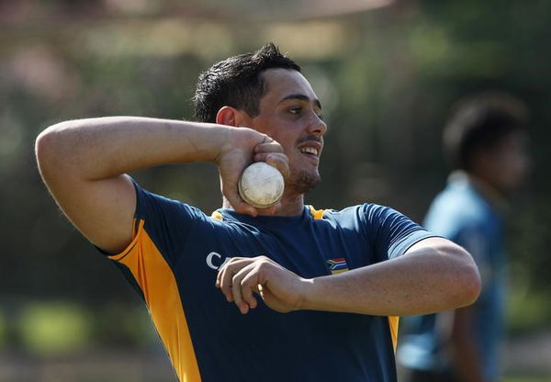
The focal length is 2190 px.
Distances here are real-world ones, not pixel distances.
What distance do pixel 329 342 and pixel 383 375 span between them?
311 millimetres

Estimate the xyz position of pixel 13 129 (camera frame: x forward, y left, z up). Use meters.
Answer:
(29.34, 3.51, 0.83)

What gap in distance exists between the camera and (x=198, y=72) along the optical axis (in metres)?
28.7

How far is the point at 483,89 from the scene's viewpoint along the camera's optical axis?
31437mm

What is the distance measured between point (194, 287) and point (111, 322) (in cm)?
2092

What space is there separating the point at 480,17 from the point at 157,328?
78.4ft

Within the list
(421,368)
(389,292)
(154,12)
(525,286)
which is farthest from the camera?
(525,286)

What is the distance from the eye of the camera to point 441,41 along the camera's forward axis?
3183 centimetres

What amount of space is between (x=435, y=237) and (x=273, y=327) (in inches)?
25.7

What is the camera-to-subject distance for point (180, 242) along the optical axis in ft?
25.8

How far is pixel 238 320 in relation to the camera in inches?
299

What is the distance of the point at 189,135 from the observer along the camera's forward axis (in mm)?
7492

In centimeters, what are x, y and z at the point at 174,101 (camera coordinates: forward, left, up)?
(2847, 131, 116)

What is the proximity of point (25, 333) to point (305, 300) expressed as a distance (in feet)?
71.6

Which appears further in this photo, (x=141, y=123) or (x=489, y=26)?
(x=489, y=26)

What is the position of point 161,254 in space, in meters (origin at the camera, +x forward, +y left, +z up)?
(7.80, 0.41, -0.23)

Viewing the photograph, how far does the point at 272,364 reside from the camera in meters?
7.46

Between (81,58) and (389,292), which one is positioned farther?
(81,58)

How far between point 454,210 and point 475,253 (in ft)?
1.32

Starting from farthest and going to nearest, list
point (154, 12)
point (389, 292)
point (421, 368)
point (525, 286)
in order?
point (525, 286), point (154, 12), point (421, 368), point (389, 292)

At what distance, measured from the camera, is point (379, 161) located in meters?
29.6

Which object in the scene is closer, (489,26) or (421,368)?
(421,368)

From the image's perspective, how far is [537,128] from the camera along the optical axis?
3166 cm
